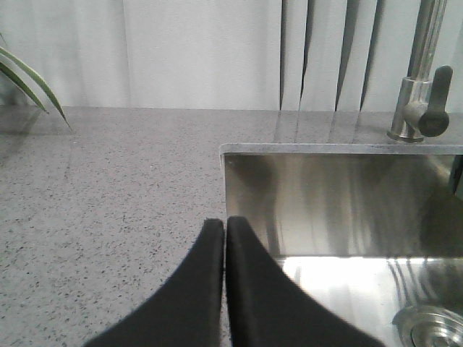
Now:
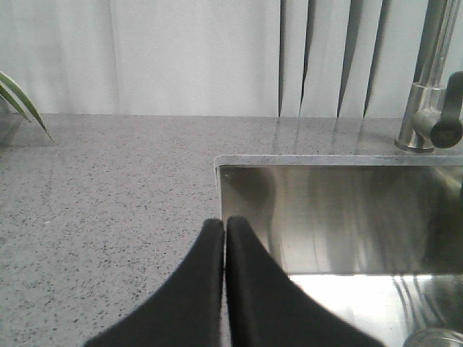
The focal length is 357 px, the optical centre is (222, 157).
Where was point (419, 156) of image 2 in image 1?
[410, 145]
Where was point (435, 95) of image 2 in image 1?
[424, 88]
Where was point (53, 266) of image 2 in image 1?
[80, 231]
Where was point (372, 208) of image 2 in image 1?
[366, 194]
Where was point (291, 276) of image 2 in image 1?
[287, 244]
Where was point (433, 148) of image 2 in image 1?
[423, 138]
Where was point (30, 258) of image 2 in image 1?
[59, 224]
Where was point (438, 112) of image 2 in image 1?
[426, 104]
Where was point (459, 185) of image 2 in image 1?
[448, 172]
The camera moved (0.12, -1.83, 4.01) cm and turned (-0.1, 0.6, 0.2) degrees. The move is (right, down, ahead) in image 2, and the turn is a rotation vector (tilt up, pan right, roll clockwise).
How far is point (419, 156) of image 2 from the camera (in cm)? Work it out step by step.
Match in image 1: (410, 145)
Lens distortion: small
Corrected for the turn = (410, 145) rotated by (0.1, -0.6, -0.2) degrees = (405, 144)
Disparity in x = 405 - 419 = -14 px
Pixels from centre = 405 - 222 = 183 px
Depth = (focal length × move right - pixels from centre × move ahead) / disparity = (357 × 0.12 - 183 × 4.01) / (-14) = (42.84 - 733.83) / (-14) = -690.99 / (-14) = 49.4 cm
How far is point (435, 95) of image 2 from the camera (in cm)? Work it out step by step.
Match in image 1: (424, 88)
Lens distortion: small
Corrected for the turn = (424, 88) rotated by (0.1, -0.6, -0.2) degrees = (419, 87)
Disparity in x = 419 - 435 = -16 px
Pixels from centre = 419 - 222 = 197 px
Depth = (focal length × move right - pixels from centre × move ahead) / disparity = (357 × 0.12 - 197 × 4.01) / (-16) = (42.84 - 789.97) / (-16) = -747.13 / (-16) = 46.7 cm
